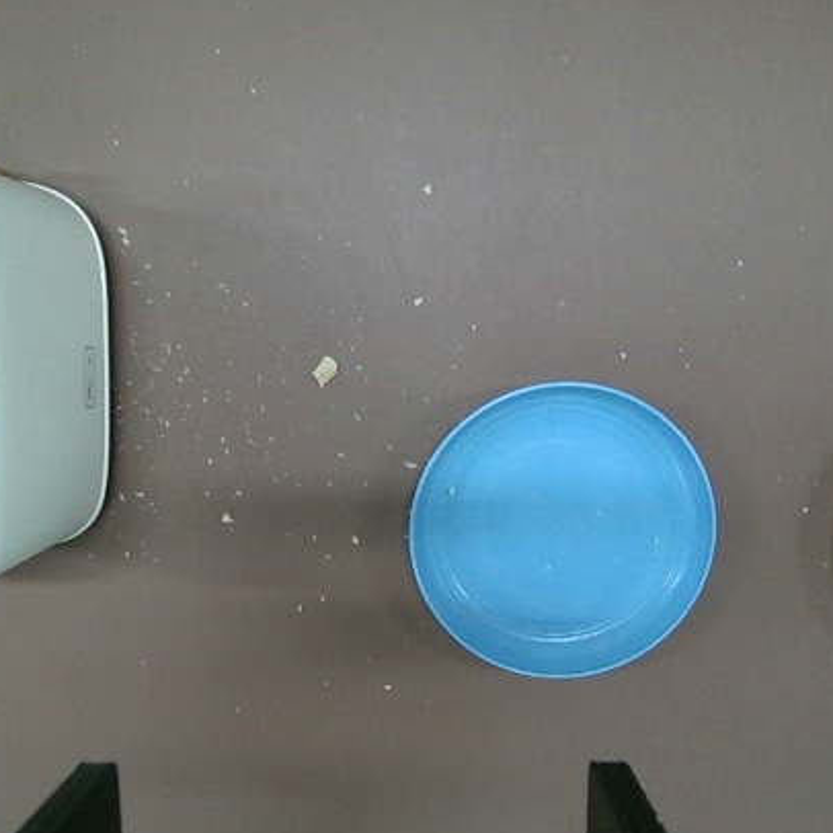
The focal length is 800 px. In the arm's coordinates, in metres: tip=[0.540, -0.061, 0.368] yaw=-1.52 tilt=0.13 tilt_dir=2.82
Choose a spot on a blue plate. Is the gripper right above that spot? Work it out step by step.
Blue plate: at (565, 526)
Spot straight below the gripper: (418, 451)
Gap right in the image ≈ 0.098 m
Gap up in the image ≈ -0.051 m
Image right, in the arm's axes = (cos(yaw), sin(yaw)) = (cos(-1.52), sin(-1.52)) = (0.051, -0.999)
Image up, in the arm's axes = (-sin(yaw), cos(yaw)) = (0.999, 0.051)
Move = gap right × image right + gap up × image up = 0.098 × (0.051, -0.999) + (-0.051) × (0.999, 0.051) = (-0.046, -0.101) m
Target = tip + move = (0.540, -0.061) + (-0.046, -0.101) = (0.494, -0.162) m
Length of the move = √((-0.046)² + (-0.101)²) = 0.111 m
Lined up (within 0.02 m)? 0.111 ≥ 0.02, so no
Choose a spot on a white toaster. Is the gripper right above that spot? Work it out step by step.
White toaster: at (9, 386)
Spot straight below the gripper: (418, 451)
Gap right in the image ≈ -0.199 m
Gap up in the image ≈ 0.061 m
Image right, in the arm's axes = (cos(yaw), sin(yaw)) = (cos(-1.52), sin(-1.52)) = (0.051, -0.999)
Image up, in the arm's axes = (-sin(yaw), cos(yaw)) = (0.999, 0.051)
Move = gap right × image right + gap up × image up = -0.199 × (0.051, -0.999) + 0.061 × (0.999, 0.051) = (0.051, 0.202) m
Target = tip + move = (0.540, -0.061) + (0.051, 0.202) = (0.591, 0.141) m
Length of the move = √(0.051² + 0.202²) = 0.208 m
Lined up (within 0.02 m)? 0.208 ≥ 0.02, so no
